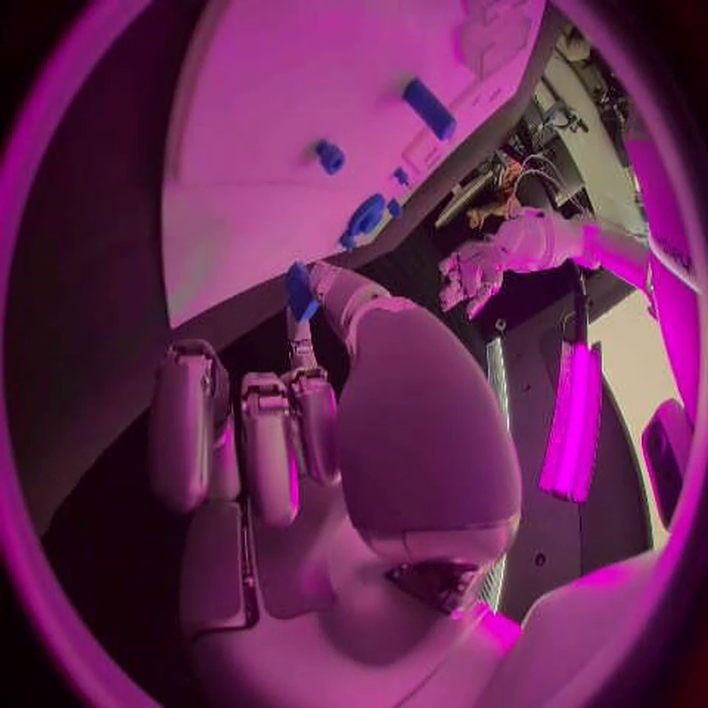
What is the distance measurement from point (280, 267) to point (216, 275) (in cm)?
9.1

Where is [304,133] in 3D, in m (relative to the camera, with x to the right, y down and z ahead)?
(-0.022, -0.090, 0.076)

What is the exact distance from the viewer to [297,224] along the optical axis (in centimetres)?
16.6

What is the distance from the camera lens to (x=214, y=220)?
9.1 cm

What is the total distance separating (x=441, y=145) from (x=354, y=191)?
0.484ft

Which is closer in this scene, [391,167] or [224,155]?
[224,155]

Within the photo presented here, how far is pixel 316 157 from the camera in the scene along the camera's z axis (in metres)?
0.096

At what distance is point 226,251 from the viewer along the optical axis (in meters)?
0.121

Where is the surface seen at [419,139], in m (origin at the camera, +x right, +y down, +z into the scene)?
(0.077, -0.186, 0.159)

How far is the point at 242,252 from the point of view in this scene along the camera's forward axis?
13.8 cm

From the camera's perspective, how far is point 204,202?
0.076m

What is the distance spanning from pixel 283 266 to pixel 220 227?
4.66 inches

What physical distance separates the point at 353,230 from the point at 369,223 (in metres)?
0.024

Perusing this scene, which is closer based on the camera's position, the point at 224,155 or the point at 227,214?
the point at 224,155

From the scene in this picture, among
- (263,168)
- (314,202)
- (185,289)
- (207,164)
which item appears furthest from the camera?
(314,202)

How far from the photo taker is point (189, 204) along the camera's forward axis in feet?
0.227

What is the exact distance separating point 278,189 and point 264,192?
0.011m

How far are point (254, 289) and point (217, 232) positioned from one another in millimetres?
110

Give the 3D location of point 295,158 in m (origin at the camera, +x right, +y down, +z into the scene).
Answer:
(-0.029, -0.085, 0.086)

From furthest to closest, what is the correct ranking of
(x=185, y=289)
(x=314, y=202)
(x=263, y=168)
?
(x=314, y=202) > (x=185, y=289) > (x=263, y=168)

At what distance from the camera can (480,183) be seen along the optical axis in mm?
1126

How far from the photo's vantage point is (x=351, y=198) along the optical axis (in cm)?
19.5
